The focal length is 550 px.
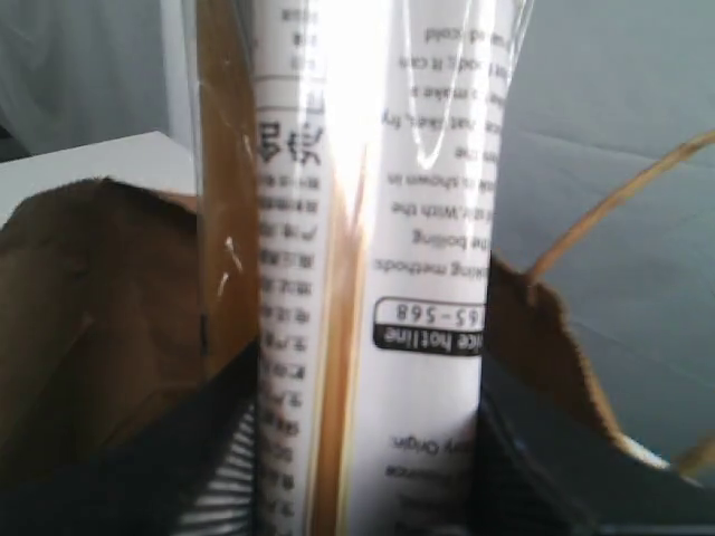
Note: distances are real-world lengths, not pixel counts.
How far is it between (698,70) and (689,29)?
0.04 m

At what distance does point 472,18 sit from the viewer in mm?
80

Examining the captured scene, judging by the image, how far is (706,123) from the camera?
0.61 metres

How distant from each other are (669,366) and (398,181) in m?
0.80

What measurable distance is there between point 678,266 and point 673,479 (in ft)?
2.37

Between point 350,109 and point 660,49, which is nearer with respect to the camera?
point 350,109

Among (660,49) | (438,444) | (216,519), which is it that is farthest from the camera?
(660,49)

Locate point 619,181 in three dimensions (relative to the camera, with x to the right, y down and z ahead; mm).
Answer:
(333, -82, 702)

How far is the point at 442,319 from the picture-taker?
0.277 feet

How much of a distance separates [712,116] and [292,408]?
677mm

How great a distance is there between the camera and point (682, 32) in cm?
59.8

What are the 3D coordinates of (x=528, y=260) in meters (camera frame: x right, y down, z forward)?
(0.262, 0.022, 0.838)

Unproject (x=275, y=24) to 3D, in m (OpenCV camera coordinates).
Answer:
(-0.012, -0.032, 0.080)

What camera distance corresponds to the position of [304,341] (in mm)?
84

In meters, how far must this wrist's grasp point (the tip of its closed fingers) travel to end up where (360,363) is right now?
0.04

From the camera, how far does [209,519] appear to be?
0.06m

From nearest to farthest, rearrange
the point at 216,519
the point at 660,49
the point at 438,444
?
the point at 216,519 → the point at 438,444 → the point at 660,49

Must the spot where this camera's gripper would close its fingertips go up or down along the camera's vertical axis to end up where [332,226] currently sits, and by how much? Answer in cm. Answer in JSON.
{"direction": "up", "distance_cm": 3.7}

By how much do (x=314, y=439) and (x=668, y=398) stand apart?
82.0cm

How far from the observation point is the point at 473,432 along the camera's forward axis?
3.46 inches

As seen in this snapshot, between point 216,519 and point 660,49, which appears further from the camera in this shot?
point 660,49

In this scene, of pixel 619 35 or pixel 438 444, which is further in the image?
pixel 619 35

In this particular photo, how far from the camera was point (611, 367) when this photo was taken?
0.81 metres

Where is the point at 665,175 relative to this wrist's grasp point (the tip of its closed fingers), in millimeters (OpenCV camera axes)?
(367, -118, 542)

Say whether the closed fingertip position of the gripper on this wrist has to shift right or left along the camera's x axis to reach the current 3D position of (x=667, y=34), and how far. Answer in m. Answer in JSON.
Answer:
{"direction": "right", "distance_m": 0.339}

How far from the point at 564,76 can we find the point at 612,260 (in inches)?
9.93

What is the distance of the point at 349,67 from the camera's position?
0.264 ft
